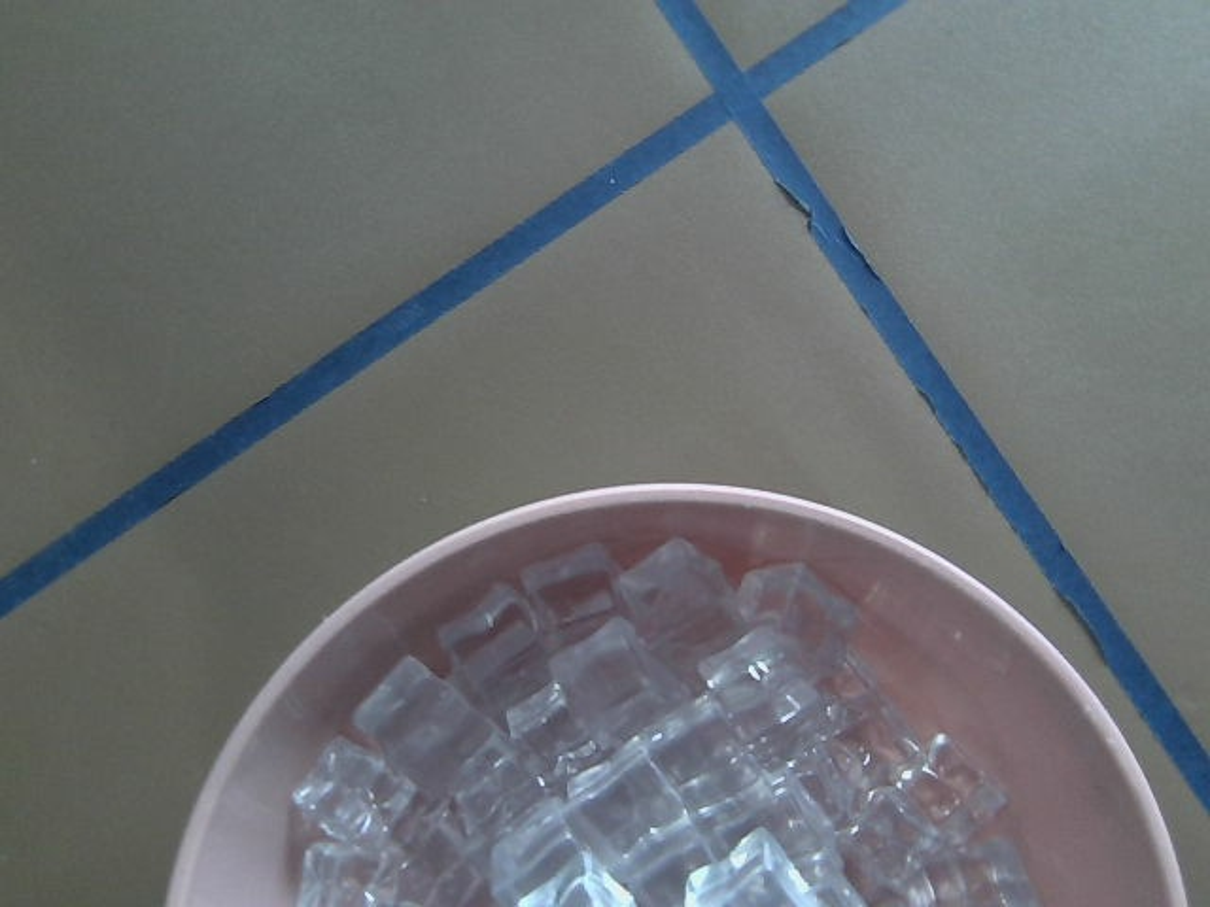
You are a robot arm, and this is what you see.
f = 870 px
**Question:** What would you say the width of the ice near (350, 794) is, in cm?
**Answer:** Around 2.5 cm, I'd say.

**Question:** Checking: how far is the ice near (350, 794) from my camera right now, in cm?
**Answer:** Looks like 21.1 cm.

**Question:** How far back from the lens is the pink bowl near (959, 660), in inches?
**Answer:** 8.0 in or so.

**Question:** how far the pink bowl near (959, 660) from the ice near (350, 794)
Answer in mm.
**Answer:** It comes to 148 mm.

